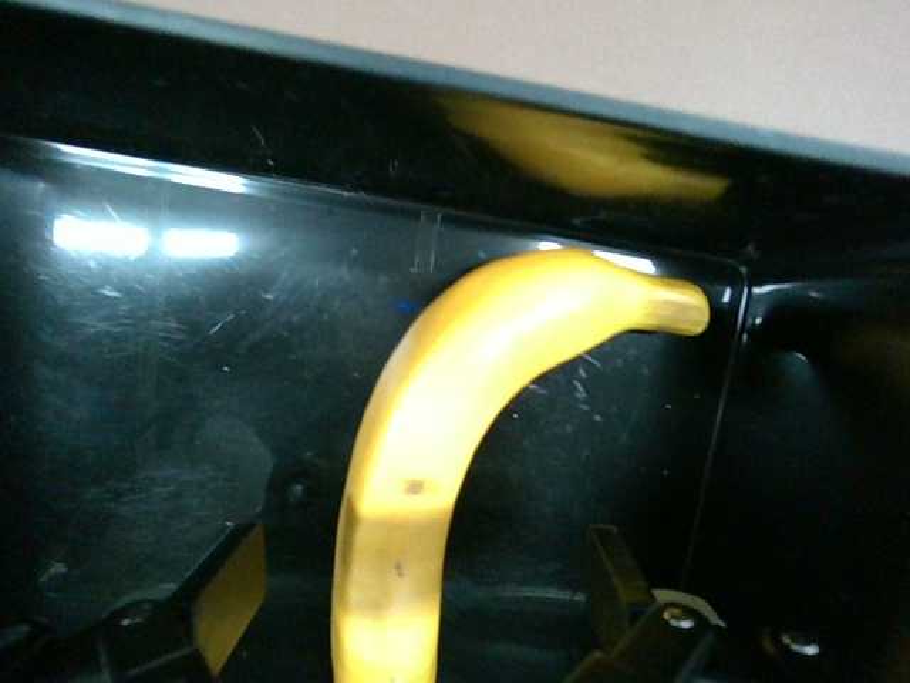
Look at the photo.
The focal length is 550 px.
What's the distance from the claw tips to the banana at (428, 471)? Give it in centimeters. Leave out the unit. 2.7
